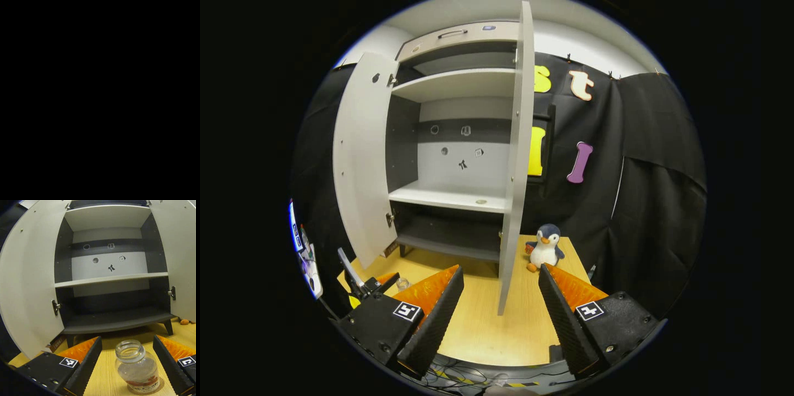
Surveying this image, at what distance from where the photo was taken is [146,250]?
540mm

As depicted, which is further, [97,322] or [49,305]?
[97,322]

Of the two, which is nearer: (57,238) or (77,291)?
(57,238)

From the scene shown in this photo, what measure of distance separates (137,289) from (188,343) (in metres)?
0.459

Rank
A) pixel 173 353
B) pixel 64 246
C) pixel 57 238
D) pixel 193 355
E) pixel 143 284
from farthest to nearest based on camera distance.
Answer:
pixel 143 284 > pixel 64 246 > pixel 57 238 > pixel 173 353 > pixel 193 355

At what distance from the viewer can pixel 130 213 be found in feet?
1.276

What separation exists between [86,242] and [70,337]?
2.025ft

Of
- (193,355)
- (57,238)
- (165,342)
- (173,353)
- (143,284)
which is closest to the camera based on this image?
(193,355)

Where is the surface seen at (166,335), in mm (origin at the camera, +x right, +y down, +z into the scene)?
(308, 215, 393)

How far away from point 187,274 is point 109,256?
18.64 inches

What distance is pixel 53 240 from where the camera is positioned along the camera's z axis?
1.060 ft

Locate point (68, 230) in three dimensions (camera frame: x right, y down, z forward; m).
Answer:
(-0.219, -0.438, 0.492)

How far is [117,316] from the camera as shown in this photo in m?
0.489

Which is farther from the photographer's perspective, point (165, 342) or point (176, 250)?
point (176, 250)

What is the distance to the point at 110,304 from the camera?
2.058 ft

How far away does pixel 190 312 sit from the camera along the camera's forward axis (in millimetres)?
241

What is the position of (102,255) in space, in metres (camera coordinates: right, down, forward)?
(0.012, -0.292, 0.604)

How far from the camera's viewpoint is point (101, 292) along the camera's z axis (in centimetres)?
61.5

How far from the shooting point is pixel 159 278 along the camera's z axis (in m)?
0.433

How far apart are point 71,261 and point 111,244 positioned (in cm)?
27.9

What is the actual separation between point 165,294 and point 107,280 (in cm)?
27.2

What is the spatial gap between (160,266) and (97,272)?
14.44 inches

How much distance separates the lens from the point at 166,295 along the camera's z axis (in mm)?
383
